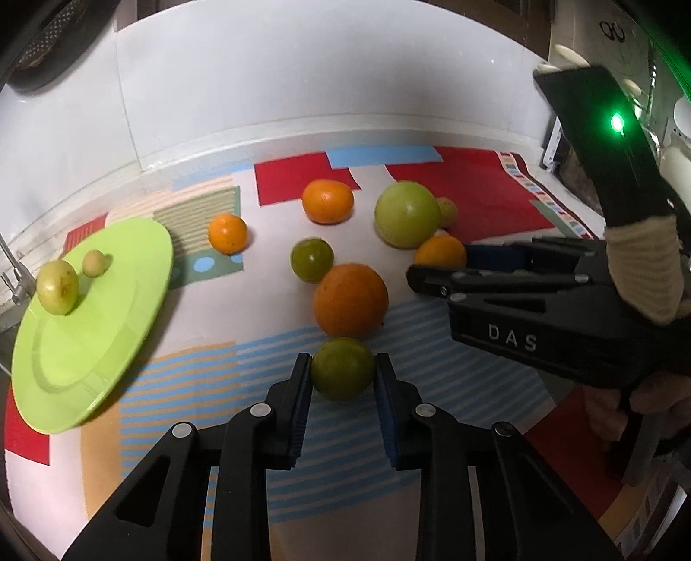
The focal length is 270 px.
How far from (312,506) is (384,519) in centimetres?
3.3

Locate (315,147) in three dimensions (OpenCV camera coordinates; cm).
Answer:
(-3.2, -18.0, 29.0)

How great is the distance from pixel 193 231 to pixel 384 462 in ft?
0.773

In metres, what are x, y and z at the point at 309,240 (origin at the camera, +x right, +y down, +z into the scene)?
(-0.021, -0.034, 0.167)

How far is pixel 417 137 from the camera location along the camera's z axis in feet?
1.035

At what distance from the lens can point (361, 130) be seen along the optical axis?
291mm

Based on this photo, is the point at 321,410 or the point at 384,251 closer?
the point at 321,410

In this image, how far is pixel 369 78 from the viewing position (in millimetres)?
251

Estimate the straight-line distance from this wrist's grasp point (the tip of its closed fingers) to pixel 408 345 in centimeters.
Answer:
4.1

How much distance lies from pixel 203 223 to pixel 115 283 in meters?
0.101

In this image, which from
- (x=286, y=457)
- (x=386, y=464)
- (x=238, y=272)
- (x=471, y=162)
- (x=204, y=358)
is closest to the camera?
(x=286, y=457)

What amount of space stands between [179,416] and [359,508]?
102 mm

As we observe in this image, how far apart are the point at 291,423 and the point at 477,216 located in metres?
0.253

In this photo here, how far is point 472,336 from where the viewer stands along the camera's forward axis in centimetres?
9.0

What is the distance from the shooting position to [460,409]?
119 millimetres

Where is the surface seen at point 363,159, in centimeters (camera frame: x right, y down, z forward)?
(2.6, -16.3, 29.4)

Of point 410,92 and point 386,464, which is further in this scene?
point 410,92

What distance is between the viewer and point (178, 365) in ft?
0.429

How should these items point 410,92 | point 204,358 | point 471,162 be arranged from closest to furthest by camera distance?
1. point 204,358
2. point 410,92
3. point 471,162

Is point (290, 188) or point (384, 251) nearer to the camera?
point (384, 251)

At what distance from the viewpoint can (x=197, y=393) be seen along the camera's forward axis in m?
0.121

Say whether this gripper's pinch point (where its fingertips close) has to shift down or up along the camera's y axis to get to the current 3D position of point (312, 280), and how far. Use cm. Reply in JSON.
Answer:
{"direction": "up", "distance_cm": 4.3}

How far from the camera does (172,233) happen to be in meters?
0.213

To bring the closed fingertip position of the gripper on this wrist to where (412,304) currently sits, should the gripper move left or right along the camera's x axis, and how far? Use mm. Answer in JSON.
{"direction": "right", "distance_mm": 45}

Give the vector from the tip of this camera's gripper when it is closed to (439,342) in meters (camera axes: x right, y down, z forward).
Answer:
(0.057, -0.006, 0.016)

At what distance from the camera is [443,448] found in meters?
0.059

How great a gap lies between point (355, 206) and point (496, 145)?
330 mm
